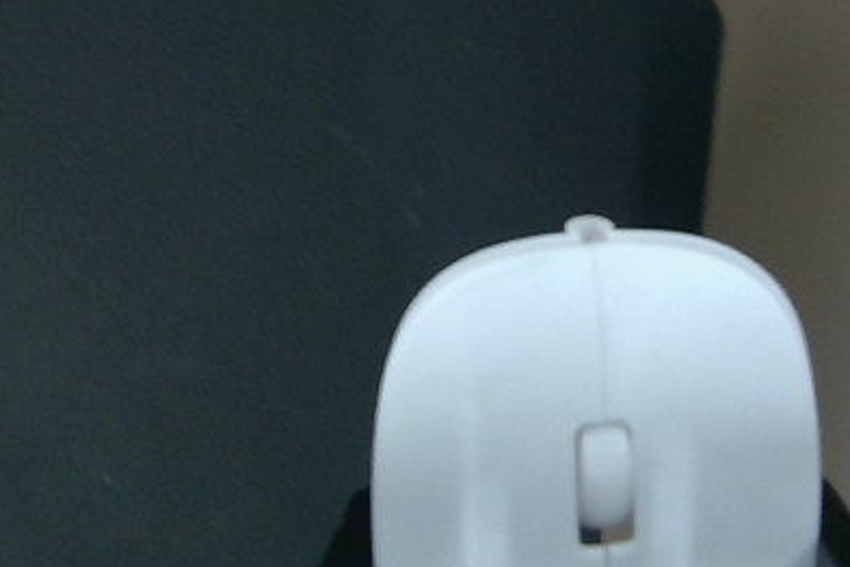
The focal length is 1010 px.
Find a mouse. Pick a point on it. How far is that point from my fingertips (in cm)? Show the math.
Where the fingertips would meet: pixel (586, 533), depth ≈ 16.0 cm
Mouse: pixel (598, 483), depth ≈ 12.3 cm
Forward = object depth - fingertip depth = 12.3 - 16.0 = -3.7 cm
Right of the fingertips ≈ -0.1 cm
Down from the fingertips ≈ -1.9 cm
Straight-line distance = √(forward² + right² + down²) = √((-3.7)² + (-0.1)² + (-1.9)²) = 4.2 cm
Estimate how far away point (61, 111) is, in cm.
21.1
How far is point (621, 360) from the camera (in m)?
0.122
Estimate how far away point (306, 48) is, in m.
0.210
